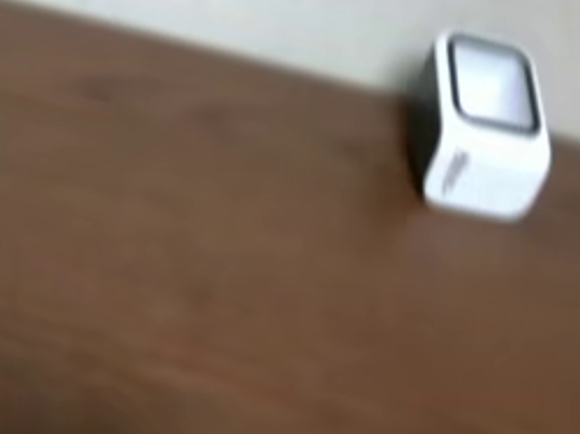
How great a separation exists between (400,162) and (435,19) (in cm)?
13.5

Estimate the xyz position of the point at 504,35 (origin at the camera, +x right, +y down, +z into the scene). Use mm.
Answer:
(182, -154, 645)

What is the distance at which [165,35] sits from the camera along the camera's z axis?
621mm

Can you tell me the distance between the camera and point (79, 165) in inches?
18.52

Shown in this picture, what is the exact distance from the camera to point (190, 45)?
625 millimetres

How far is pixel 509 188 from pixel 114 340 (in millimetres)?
315

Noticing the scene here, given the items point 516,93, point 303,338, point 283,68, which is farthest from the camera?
point 283,68

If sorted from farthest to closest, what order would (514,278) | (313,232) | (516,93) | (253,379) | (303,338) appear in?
(516,93) → (514,278) → (313,232) → (303,338) → (253,379)

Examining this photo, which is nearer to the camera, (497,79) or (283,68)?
(497,79)

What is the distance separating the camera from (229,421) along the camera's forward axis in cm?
36.6

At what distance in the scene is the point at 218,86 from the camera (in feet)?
1.929

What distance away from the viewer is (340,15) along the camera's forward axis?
2.050 ft

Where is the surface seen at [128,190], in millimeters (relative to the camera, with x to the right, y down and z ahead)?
(-102, -17, 468)

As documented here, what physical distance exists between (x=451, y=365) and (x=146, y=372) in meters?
0.180

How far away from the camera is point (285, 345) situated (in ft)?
1.358

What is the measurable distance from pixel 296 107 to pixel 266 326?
23.8 centimetres

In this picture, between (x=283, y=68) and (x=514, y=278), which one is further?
(x=283, y=68)

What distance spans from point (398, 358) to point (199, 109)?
0.242m

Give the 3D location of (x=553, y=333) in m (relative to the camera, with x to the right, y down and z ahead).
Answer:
(0.171, 0.076, 0.494)

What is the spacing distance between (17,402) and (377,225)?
10.75 inches

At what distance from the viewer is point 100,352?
371mm

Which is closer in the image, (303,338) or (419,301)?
(303,338)

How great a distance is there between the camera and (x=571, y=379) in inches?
18.40
